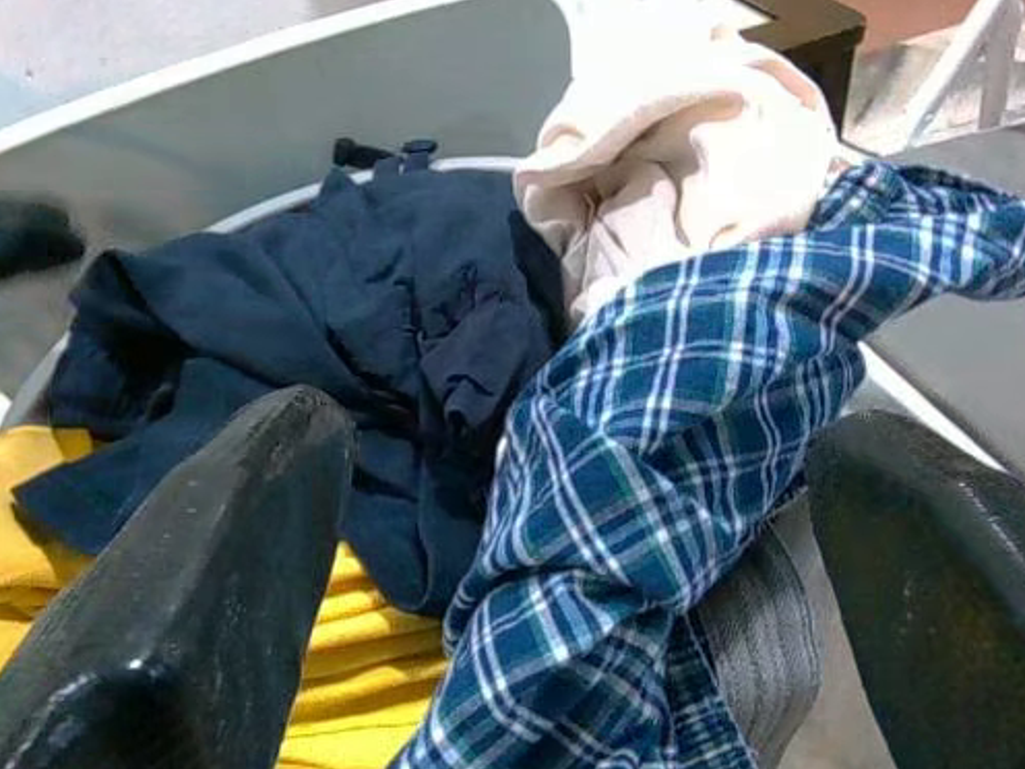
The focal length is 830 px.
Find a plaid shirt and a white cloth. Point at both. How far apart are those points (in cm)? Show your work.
Plaid shirt: at (577, 757), depth ≈ 17.6 cm
White cloth: at (682, 143), depth ≈ 24.8 cm
Difference in the image plane ≈ 15.9 cm
Depth difference = 24.8 - 17.6 = 7.2 cm
Distance = √(difference in the image plane² + depth difference²) = √(15.9² + 7.2²) = 17.5 cm
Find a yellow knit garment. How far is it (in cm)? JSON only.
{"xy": [375, 664], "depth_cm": 27.2}
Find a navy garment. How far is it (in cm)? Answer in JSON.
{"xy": [401, 296], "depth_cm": 31.4}
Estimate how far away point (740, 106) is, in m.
0.242
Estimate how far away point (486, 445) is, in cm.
27.4
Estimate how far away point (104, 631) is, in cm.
6.0
